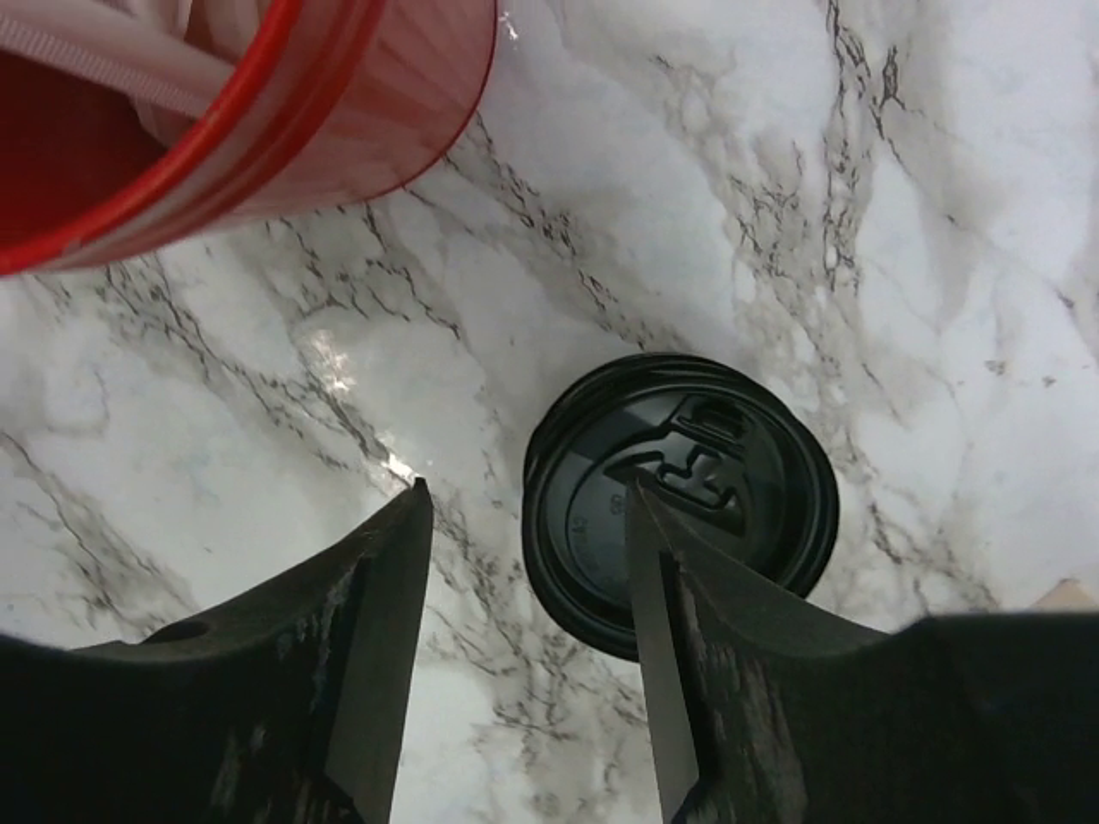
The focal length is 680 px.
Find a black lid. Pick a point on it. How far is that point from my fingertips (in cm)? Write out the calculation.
Where the fingertips would meet: at (526, 504), depth ≈ 14.9 cm
Black lid: at (720, 498), depth ≈ 20.7 cm
Ahead = object depth − fingertip depth = 20.7 − 14.9 = 5.8 cm
Right of the fingertips ≈ 5.7 cm
Down from the fingertips ≈ 0.6 cm
Distance = √(ahead² + right² + down²) = √(5.8² + 5.7² + 0.6²) = 8.2 cm
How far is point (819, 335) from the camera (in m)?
0.23
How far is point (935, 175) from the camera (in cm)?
21.0
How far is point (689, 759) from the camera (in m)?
0.08
